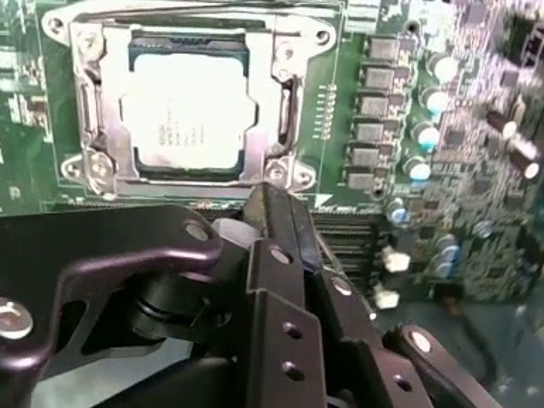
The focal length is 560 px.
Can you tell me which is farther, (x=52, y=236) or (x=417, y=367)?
(x=417, y=367)

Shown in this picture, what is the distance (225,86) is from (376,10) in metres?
0.059

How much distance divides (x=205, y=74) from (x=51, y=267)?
13.3cm

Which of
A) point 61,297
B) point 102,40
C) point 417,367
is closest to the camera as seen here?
point 61,297

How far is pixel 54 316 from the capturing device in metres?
0.076

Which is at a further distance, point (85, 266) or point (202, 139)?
point (202, 139)

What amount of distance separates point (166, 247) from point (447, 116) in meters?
0.158

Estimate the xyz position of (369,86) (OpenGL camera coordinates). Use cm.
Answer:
(3.6, 4.3, -21.3)

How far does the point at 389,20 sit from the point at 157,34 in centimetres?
8.2

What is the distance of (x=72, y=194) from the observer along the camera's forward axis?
0.230 meters

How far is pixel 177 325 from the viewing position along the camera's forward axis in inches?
4.36

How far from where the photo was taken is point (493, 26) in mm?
212

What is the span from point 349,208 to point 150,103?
0.311 feet

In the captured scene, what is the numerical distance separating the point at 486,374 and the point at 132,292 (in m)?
0.174

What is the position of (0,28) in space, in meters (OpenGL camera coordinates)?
(-0.097, 0.062, -0.198)

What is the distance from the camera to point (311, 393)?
3.18 inches

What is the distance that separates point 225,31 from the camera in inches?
7.91

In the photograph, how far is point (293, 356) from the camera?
0.087 metres

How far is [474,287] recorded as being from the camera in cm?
27.1

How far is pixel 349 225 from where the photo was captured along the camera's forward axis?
24.5 cm

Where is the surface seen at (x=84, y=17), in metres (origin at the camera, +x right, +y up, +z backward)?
(-0.065, 0.065, -0.195)

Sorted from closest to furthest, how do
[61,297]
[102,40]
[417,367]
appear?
[61,297] → [417,367] → [102,40]

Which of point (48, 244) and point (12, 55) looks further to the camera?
point (12, 55)
